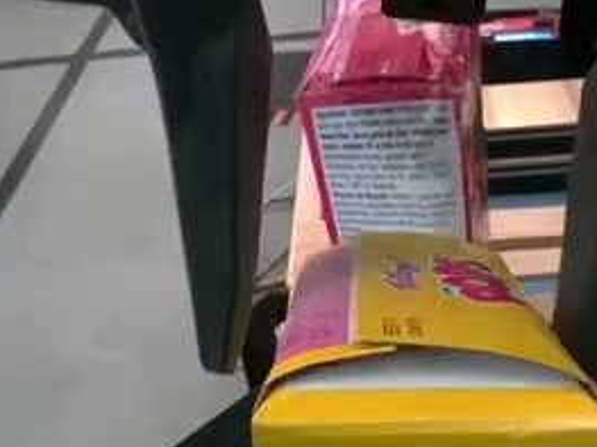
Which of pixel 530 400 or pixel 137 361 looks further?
pixel 137 361

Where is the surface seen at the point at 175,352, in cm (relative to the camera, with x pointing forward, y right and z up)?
(169.5, -27.8, -30.0)

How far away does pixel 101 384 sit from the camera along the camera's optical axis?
1.65m

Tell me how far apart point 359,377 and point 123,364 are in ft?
5.54

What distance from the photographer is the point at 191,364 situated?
166.0cm

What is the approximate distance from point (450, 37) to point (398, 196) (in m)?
0.04

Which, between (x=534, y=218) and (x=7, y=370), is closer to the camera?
(x=534, y=218)

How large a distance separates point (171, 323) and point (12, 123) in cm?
128.0

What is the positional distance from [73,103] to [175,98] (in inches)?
109.20

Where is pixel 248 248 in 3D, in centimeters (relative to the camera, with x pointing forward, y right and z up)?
(11.5, -0.7, -0.4)

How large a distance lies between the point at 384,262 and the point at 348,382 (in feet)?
0.12

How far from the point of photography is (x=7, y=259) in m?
2.07

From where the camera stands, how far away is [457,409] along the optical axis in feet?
0.24

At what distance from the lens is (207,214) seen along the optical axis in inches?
4.29

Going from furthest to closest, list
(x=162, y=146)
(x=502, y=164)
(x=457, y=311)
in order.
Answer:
1. (x=162, y=146)
2. (x=502, y=164)
3. (x=457, y=311)

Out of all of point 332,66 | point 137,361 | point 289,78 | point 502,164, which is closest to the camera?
point 332,66

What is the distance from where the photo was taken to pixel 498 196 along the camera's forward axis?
1.984 ft

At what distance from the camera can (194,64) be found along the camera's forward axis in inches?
4.26

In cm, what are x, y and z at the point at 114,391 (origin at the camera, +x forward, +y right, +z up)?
(163.1, -40.4, -37.4)

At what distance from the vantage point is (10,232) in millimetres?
2165

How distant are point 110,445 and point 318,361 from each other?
1548 mm

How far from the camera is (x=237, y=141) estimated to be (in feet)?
0.36
